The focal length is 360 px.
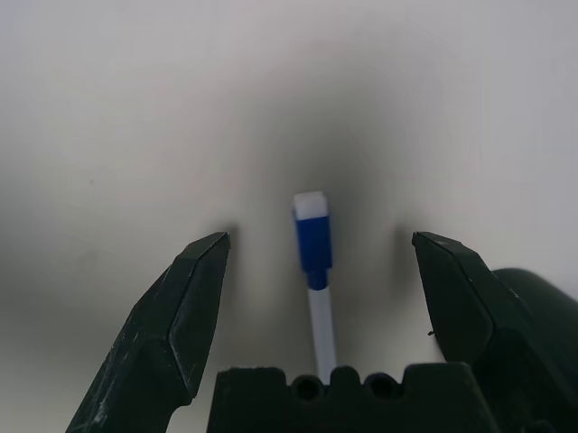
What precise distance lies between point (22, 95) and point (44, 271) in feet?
0.23

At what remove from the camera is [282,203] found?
142 millimetres

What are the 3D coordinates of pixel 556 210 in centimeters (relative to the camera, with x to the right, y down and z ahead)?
(12.0, -0.3, 15.6)

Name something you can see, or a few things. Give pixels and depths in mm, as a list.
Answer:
- small blue-white pen [313, 239]: 139 mm

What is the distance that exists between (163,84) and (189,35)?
0.02 metres

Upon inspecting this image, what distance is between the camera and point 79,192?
13.1 cm

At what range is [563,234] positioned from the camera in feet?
0.53

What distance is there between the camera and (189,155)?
130mm

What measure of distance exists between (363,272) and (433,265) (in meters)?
0.05

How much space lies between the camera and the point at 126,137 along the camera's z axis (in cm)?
12.5

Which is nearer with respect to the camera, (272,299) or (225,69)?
(225,69)

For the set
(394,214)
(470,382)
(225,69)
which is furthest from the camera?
(394,214)

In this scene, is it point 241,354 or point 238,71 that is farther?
point 241,354

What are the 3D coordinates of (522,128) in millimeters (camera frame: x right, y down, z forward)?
(93, -35, 138)

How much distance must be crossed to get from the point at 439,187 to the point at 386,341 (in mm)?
84

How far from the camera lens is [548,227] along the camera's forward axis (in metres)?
0.16

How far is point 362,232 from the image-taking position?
0.15 meters

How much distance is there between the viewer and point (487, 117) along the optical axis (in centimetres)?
13.5
